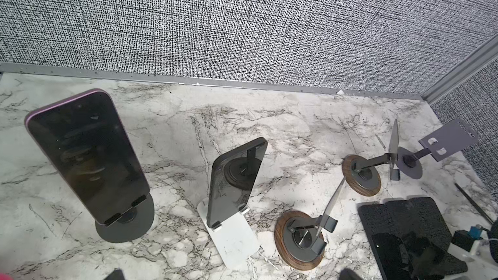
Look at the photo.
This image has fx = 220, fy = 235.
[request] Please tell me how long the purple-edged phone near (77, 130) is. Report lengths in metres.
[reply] 0.147 metres
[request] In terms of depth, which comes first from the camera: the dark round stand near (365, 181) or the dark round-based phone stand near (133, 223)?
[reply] the dark round-based phone stand
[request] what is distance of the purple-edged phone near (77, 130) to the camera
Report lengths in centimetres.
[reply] 20.5 centimetres
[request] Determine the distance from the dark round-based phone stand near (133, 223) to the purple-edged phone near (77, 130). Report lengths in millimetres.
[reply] 173 millimetres
